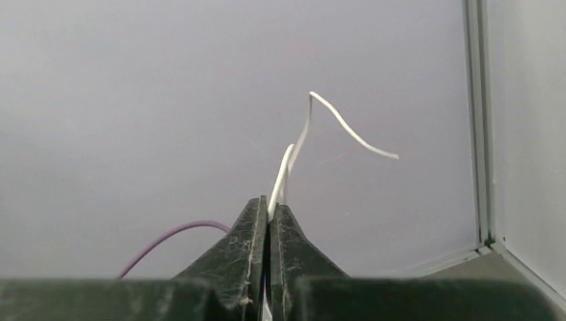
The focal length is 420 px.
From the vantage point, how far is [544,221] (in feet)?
2.503

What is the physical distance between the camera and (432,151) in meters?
0.861

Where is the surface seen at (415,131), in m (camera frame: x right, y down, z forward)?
(0.264, -0.057, 0.836)

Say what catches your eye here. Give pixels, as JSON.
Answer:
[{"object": "white cable", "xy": [310, 111]}]

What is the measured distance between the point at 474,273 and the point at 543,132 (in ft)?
1.107

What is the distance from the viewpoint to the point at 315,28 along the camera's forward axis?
28.28 inches

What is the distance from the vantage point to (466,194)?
3.023 ft

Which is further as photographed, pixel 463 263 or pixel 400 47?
pixel 463 263

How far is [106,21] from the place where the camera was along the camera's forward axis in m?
0.652

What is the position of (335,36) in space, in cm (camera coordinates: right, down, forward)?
(9.1, -21.6, 73.0)

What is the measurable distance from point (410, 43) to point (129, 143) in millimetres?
537

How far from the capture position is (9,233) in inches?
29.85

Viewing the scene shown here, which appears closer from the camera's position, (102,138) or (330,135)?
(102,138)

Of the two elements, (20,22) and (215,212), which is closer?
(20,22)

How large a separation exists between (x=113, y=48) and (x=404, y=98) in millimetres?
526

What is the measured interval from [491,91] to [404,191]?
25.8cm

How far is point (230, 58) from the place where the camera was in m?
0.710

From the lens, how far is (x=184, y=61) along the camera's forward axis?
69.8 cm
